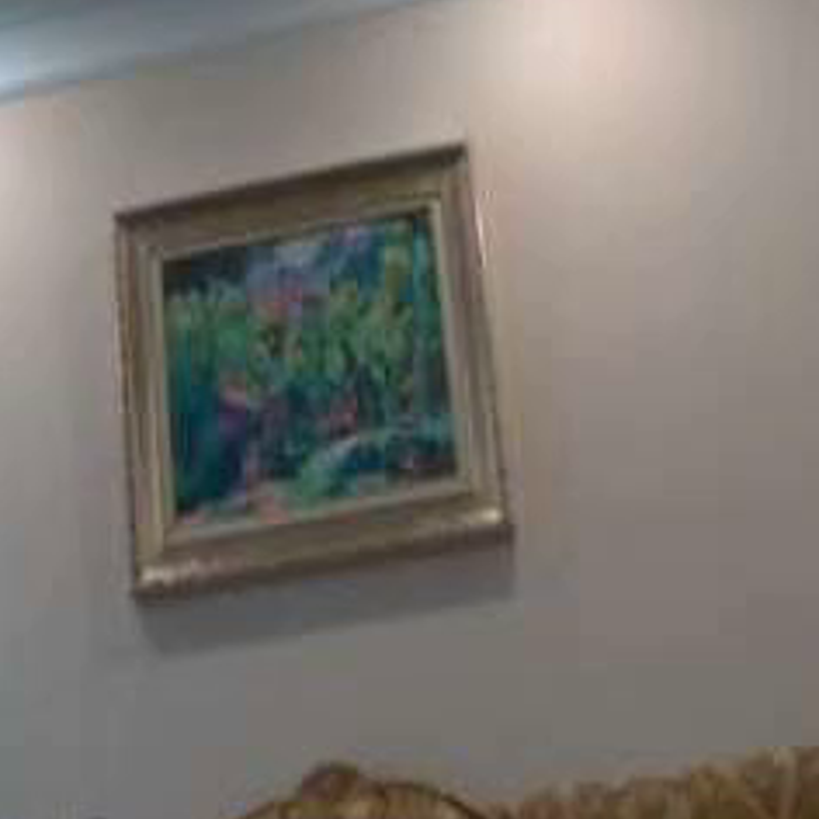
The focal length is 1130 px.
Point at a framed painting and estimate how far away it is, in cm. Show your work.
Position in the image: (317, 369)
Endpoints: (123, 394), (491, 347)
Size in the image = sqrt((491 - 123)^2 + (394 - 347)^2) = 371 px
Real size: about 78.2 cm
Distance = focal length * real size / size in the image = 1130 * 78.2 / 371 = 238.2 cm
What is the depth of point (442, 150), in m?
2.414
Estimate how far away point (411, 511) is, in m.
2.309
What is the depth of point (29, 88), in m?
2.635
